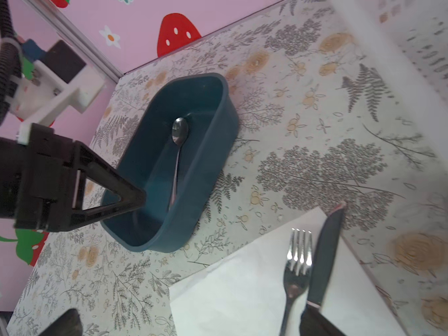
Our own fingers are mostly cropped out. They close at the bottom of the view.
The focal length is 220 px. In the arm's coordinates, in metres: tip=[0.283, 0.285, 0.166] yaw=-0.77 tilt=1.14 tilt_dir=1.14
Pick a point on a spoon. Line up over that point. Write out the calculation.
Spoon: pixel (179, 126)
Where the gripper would land: (288, 332)
Gap right in the image ≈ -0.106 m
Gap up in the image ≈ 0.287 m
Image right, in the arm's axes = (cos(yaw), sin(yaw)) = (cos(-0.77), sin(-0.77)) = (0.718, -0.696)
Image up, in the arm's axes = (-sin(yaw), cos(yaw)) = (0.696, 0.718)
Move = gap right · image right + gap up · image up = -0.106 · (0.718, -0.696) + 0.287 · (0.696, 0.718) = (0.124, 0.280) m
Target = tip + move = (0.283, 0.285) + (0.124, 0.280) = (0.407, 0.565) m
Length of the move = √(0.124² + 0.280²) = 0.306 m
Already lined up (within 0.02 m)? 0.306 ≥ 0.02, so no
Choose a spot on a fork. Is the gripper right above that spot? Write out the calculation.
Fork: pixel (299, 261)
Where the gripper would land: (288, 332)
Gap right in the image ≈ 0.023 m
Gap up in the image ≈ 0.055 m
Image right, in the arm's axes = (cos(yaw), sin(yaw)) = (cos(-0.77), sin(-0.77)) = (0.718, -0.696)
Image up, in the arm's axes = (-sin(yaw), cos(yaw)) = (0.696, 0.718)
Move = gap right · image right + gap up · image up = 0.023 · (0.718, -0.696) + 0.055 · (0.696, 0.718) = (0.055, 0.023) m
Target = tip + move = (0.283, 0.285) + (0.055, 0.023) = (0.338, 0.308) m
Length of the move = √(0.055² + 0.023²) = 0.060 m
Lined up (within 0.02 m)? 0.060 ≥ 0.02, so no
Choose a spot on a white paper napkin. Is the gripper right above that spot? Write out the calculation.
White paper napkin: pixel (228, 302)
Where the gripper would land: (288, 332)
Gap right in the image ≈ -0.056 m
Gap up in the image ≈ 0.028 m
Image right, in the arm's axes = (cos(yaw), sin(yaw)) = (cos(-0.77), sin(-0.77)) = (0.718, -0.696)
Image up, in the arm's axes = (-sin(yaw), cos(yaw)) = (0.696, 0.718)
Move = gap right · image right + gap up · image up = -0.056 · (0.718, -0.696) + 0.028 · (0.696, 0.718) = (-0.021, 0.059) m
Target = tip + move = (0.283, 0.285) + (-0.021, 0.059) = (0.262, 0.344) m
Length of the move = √((-0.021)² + 0.059²) = 0.063 m
Lined up (within 0.02 m)? 0.063 ≥ 0.02, so no
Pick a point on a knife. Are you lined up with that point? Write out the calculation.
Knife: pixel (330, 232)
Where the gripper would land: (288, 332)
Gap right in the image ≈ 0.056 m
Gap up in the image ≈ 0.074 m
Image right, in the arm's axes = (cos(yaw), sin(yaw)) = (cos(-0.77), sin(-0.77)) = (0.718, -0.696)
Image up, in the arm's axes = (-sin(yaw), cos(yaw)) = (0.696, 0.718)
Move = gap right · image right + gap up · image up = 0.056 · (0.718, -0.696) + 0.074 · (0.696, 0.718) = (0.092, 0.014) m
Target = tip + move = (0.283, 0.285) + (0.092, 0.014) = (0.375, 0.299) m
Length of the move = √(0.092² + 0.014²) = 0.093 m
Lined up (within 0.02 m)? 0.093 ≥ 0.02, so no
